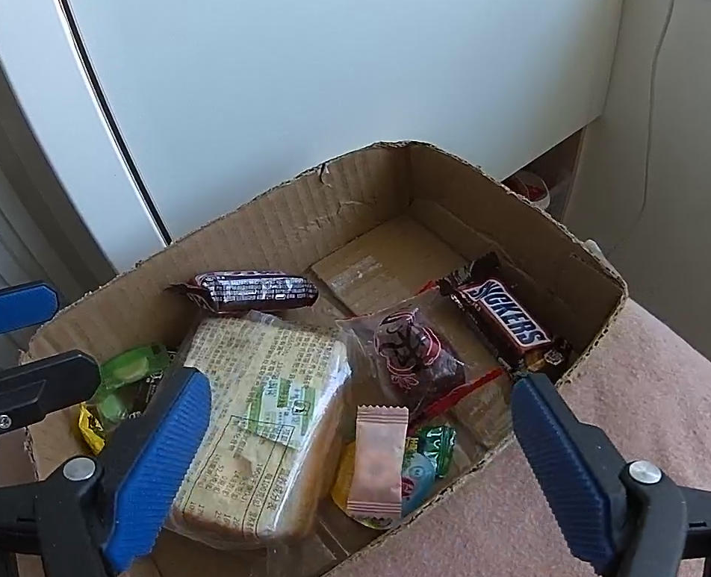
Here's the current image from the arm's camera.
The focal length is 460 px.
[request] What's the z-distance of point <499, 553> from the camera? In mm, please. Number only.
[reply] 173
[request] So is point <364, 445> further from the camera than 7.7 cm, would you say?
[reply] yes
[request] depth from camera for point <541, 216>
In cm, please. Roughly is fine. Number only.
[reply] 21
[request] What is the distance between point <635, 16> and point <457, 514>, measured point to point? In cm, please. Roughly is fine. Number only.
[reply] 61
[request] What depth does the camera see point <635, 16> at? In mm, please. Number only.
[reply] 443
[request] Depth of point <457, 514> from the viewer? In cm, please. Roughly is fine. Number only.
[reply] 19
